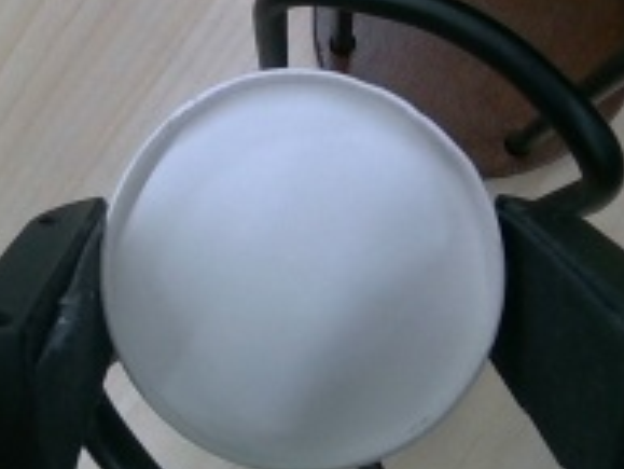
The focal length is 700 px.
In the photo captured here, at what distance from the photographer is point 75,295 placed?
79mm

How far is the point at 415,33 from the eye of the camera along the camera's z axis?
0.23m

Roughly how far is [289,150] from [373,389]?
0.101ft

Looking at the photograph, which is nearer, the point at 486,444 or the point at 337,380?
the point at 337,380

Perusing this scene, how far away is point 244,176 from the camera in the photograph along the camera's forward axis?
0.09m

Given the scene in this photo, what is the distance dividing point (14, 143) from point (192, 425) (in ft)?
0.60

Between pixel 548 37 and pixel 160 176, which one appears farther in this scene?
pixel 548 37

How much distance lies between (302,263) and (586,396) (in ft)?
0.11

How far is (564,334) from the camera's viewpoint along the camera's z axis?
0.08 m

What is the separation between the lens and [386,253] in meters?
0.09

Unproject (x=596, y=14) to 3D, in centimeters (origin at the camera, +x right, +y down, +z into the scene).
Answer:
(9.0, -7.0, 23.1)

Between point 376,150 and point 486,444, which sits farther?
point 486,444

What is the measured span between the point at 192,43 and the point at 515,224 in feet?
0.57

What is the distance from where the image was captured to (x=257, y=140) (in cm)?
8.7

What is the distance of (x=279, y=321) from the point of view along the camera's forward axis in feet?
0.28

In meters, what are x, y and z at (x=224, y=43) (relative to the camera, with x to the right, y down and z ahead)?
(-0.031, -0.066, 0.239)

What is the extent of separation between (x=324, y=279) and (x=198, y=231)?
0.02 meters

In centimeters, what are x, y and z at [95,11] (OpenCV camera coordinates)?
(-7.7, -7.9, 23.9)

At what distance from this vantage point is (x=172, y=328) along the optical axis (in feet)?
0.28

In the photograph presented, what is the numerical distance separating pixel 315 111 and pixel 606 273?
1.49 inches

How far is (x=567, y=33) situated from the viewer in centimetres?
23.1
